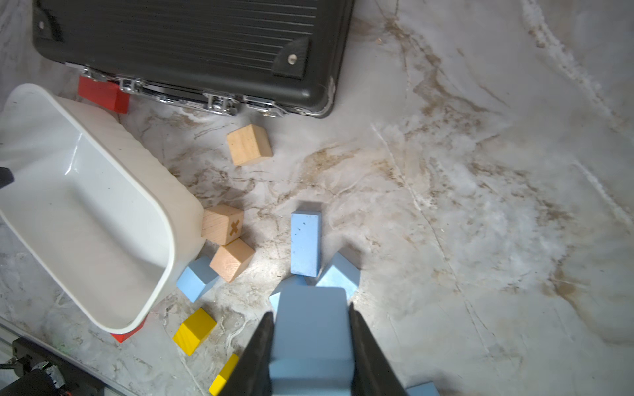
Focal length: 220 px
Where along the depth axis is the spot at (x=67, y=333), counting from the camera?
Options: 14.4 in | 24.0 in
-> 14.4 in
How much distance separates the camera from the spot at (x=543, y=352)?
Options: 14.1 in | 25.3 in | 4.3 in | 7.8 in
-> 7.8 in
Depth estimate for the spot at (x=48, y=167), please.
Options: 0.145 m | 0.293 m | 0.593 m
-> 0.293 m
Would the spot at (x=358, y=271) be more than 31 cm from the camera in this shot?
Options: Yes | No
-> No
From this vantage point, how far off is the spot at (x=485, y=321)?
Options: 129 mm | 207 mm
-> 207 mm
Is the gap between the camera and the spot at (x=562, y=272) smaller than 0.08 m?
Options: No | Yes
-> No
